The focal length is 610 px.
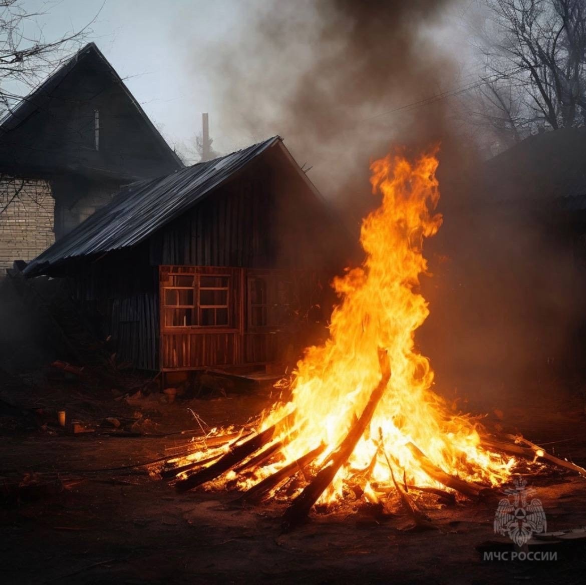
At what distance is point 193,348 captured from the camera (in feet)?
47.3

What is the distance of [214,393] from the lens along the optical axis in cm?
1413

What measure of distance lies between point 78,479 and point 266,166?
34.0 feet

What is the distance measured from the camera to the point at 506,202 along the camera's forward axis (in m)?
16.5

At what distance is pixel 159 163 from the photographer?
82.8 ft

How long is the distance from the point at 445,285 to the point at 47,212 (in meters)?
13.1

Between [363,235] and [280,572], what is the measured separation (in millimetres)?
5427

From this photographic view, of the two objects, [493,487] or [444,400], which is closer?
[493,487]

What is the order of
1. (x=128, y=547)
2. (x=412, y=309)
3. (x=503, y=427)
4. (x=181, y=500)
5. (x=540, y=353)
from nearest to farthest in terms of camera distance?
(x=128, y=547), (x=181, y=500), (x=412, y=309), (x=503, y=427), (x=540, y=353)

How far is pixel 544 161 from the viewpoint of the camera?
18406 millimetres

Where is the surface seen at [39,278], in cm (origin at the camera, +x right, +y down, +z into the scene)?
(-833, -45, 2000)

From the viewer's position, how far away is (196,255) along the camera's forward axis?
14.4 metres

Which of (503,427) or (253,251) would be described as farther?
(253,251)

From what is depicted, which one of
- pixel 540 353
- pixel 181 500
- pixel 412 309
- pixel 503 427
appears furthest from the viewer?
pixel 540 353

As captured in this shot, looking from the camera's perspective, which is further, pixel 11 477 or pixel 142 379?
pixel 142 379

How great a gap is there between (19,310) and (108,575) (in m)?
16.0

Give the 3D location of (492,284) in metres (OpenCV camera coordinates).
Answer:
(5.31, -0.21, 16.20)

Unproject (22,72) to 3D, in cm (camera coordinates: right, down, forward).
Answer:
(-405, -330, 910)

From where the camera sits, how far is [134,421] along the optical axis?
11.2 meters

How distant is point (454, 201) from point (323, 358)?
10276 mm

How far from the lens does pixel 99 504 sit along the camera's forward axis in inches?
250

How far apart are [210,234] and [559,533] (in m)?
11.1

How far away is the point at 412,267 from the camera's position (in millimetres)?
8602
